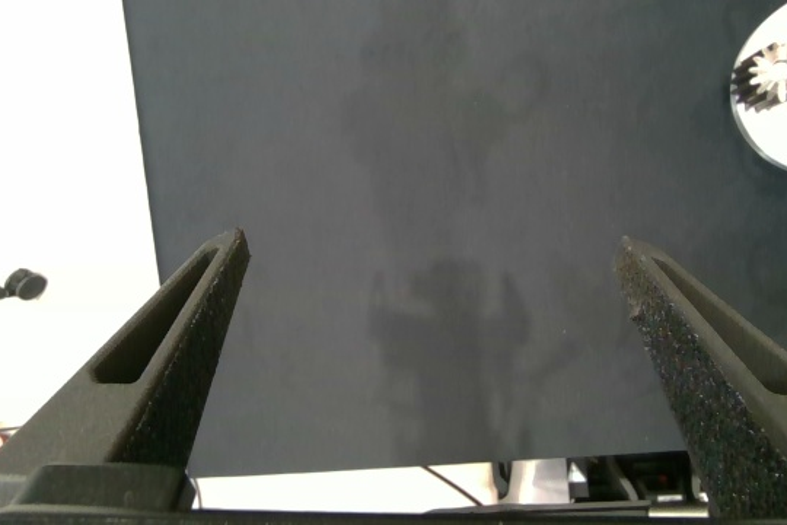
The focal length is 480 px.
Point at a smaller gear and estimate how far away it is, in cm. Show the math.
Position in the image: (773, 75)
Endpoints: (759, 52), (784, 101)
Apparent size = sqrt((784 - 759)^2 + (101 - 52)^2) = 55 px
Real size: about 4.2 cm
Depth = focal length * real size / apparent size = 480 * 4.2 / 55 = 36.7 cm
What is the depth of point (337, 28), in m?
0.413
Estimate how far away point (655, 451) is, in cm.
39.4
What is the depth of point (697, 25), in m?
0.380
